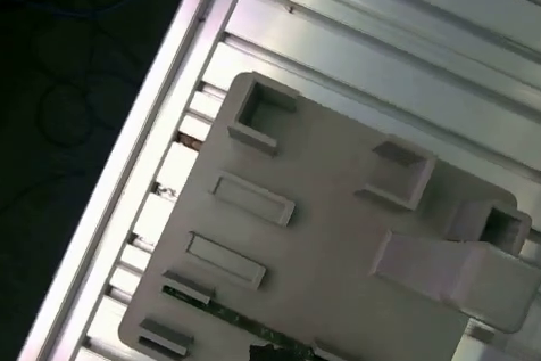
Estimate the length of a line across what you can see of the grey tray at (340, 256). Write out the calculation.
True span: about 21.8 cm
Edges: (176, 202), (462, 335)
Apparent span = sqrt((462 - 176)^2 + (335 - 202)^2) = 315 px
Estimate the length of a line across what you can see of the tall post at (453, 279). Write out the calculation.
True span: about 2.7 cm
Edges: (443, 303), (470, 241)
Apparent span = sqrt((470 - 443)^2 + (303 - 241)^2) = 68 px
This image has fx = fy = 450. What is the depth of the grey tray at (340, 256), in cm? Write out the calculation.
Depth = focal length * true span / apparent span = 450 * 21.8 / 315 = 31.1 cm
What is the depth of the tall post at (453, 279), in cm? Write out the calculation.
Depth = focal length * true span / apparent span = 450 * 2.7 / 68 = 17.9 cm
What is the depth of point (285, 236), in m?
0.310
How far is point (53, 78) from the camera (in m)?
1.157
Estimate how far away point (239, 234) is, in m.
0.311
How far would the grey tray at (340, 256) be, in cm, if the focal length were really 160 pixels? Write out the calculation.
Depth = focal length * true span / apparent span = 160 * 21.8 / 315 = 11.1 cm
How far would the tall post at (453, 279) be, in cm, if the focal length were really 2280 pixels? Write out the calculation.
Depth = focal length * true span / apparent span = 2280 * 2.7 / 68 = 90.5 cm
